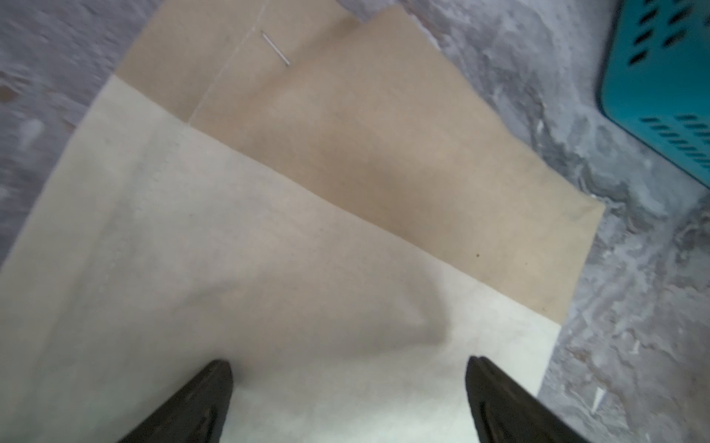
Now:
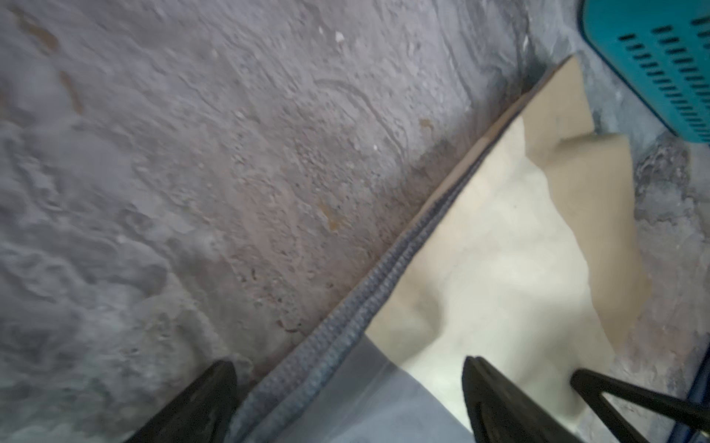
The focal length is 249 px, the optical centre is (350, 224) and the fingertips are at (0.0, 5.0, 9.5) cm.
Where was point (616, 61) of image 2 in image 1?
[641, 135]
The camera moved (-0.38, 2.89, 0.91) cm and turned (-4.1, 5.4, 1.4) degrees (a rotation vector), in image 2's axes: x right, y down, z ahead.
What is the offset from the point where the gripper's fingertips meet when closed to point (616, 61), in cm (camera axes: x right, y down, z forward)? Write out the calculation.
Match in image 1: (641, 135)
Lens distortion: small, but non-square pixels can throw off triangulation
Estimated depth ≈ 15.6 cm
Right of the camera ≈ 16.7 cm
Down from the camera ≈ -9.6 cm
From the fingertips = (right, down, depth) - fingertips = (16.7, -9.6, 15.6) - (0.0, 5.0, 9.5) = (16.7, -14.6, 6.1) cm
Between the fingers? no
